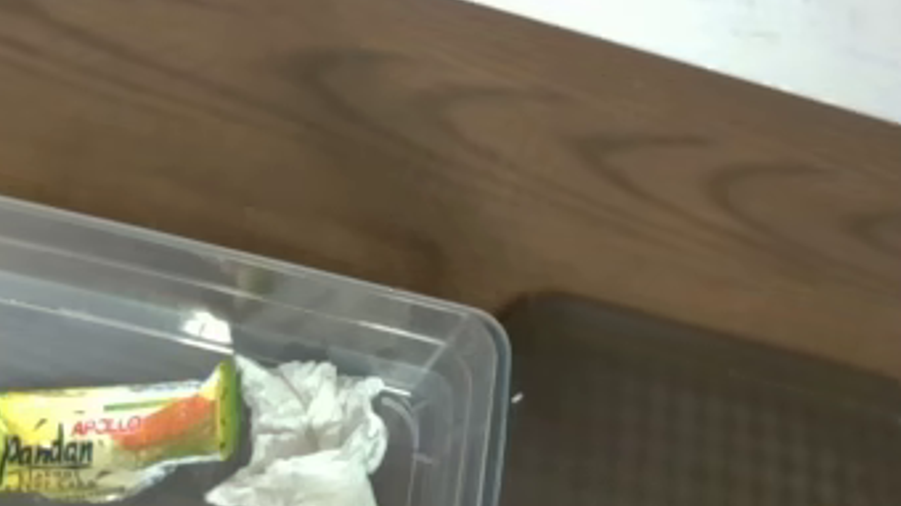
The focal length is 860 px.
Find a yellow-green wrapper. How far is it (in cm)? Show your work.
Position in the image: (62, 443)
Edge pixels: (93, 389), (108, 499)
Apparent size = sqrt((108 - 93)^2 + (499 - 389)^2) = 111 px
Physical size: about 5.4 cm
Depth = focal length * physical size / apparent size = 860 * 5.4 / 111 = 41.8 cm
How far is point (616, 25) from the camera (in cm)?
62.0
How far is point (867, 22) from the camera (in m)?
0.58
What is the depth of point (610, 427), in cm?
48.8
